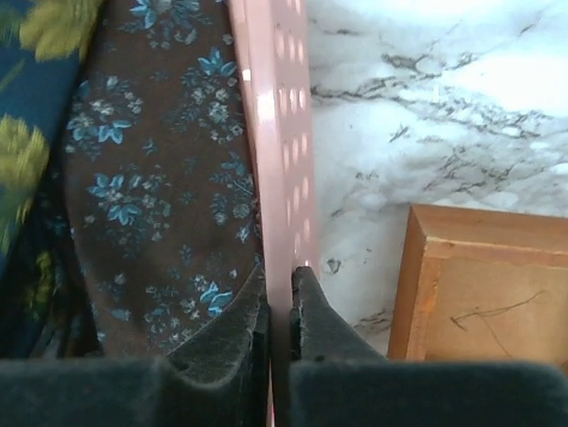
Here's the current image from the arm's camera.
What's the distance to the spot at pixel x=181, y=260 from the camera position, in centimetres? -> 20.8 cm
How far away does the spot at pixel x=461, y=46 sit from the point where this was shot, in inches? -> 7.1 in
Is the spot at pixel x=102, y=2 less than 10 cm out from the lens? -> no
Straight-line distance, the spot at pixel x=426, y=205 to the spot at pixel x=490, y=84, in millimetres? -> 55 mm
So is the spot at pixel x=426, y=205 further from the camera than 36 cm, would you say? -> no
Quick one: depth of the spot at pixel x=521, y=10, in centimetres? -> 17.5 cm
